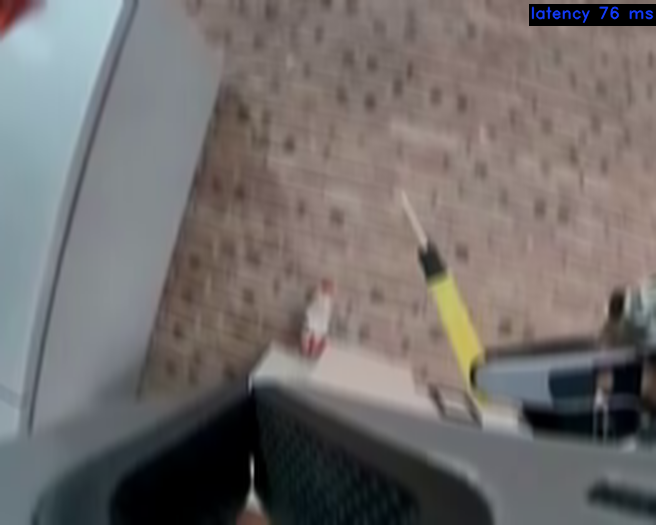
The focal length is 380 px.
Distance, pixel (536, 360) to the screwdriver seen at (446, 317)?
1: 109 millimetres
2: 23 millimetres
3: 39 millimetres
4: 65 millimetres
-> 4
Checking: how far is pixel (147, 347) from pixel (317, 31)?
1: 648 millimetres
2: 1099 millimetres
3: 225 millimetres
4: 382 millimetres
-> 2
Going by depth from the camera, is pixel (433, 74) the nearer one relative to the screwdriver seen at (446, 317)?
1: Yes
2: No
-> 2
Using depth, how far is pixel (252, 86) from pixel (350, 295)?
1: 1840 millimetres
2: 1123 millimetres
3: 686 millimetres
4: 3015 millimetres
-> 3
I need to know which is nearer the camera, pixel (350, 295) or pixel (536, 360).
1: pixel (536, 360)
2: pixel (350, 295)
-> 1
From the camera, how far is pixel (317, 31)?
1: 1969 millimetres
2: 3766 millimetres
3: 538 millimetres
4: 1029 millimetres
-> 4
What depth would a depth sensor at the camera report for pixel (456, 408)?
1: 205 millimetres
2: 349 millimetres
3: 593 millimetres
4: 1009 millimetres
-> 4
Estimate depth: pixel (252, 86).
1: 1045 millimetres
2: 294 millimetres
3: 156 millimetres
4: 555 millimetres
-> 1
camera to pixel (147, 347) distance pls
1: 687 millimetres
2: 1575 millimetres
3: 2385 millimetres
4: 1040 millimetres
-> 4
